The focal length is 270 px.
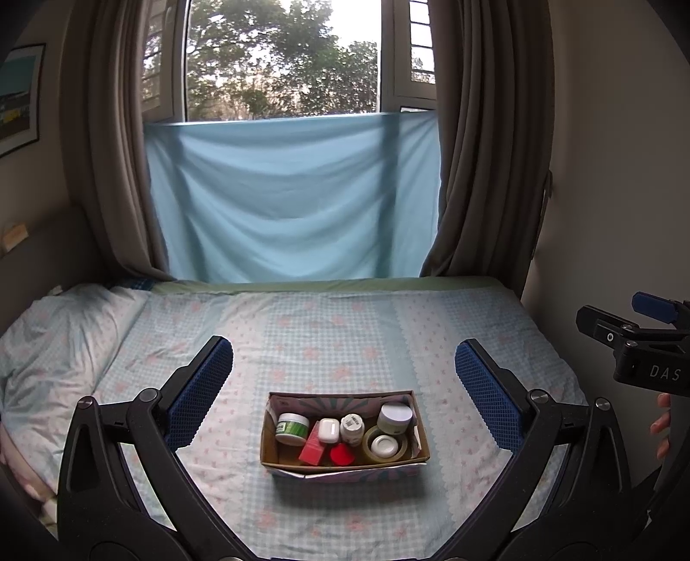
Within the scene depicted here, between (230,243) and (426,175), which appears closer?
(426,175)

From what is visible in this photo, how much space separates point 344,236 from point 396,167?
372 millimetres

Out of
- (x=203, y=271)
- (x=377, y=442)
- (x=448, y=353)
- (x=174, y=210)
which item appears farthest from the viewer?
(x=203, y=271)

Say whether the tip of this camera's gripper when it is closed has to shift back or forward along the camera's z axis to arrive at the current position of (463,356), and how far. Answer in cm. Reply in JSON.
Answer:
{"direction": "back", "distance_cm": 2.2}

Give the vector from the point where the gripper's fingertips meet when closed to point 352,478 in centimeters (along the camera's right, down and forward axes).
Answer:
(1.6, 38.7, 26.7)

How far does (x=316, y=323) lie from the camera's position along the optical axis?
82.7cm

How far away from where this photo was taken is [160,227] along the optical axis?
3.371ft

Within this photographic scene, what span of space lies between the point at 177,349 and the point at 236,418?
1.079 ft

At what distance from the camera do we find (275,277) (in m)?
1.244

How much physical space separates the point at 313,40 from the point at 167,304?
46.83 inches

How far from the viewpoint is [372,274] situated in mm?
1275

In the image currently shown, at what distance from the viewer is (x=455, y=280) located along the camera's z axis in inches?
40.08

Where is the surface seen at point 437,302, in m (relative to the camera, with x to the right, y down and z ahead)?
(0.329, 0.135, 0.896)

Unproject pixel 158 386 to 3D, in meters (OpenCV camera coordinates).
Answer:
(-0.535, 0.350, 0.564)

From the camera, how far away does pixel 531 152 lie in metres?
0.782

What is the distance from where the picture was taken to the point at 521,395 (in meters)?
0.069

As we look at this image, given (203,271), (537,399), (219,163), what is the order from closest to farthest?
(537,399) → (219,163) → (203,271)

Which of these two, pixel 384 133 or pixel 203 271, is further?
pixel 203 271

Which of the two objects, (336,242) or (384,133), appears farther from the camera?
(336,242)

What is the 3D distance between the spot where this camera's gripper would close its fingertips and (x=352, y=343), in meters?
0.657

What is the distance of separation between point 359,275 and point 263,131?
774mm

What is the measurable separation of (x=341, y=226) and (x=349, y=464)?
91.1 centimetres

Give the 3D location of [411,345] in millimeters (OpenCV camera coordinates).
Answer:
(195, 239, 743)

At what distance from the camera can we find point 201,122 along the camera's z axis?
871 millimetres

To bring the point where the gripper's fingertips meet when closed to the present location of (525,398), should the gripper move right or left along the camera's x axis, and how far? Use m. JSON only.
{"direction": "right", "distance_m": 0.062}

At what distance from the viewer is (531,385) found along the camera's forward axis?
0.562 m

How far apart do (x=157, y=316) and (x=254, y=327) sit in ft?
1.358
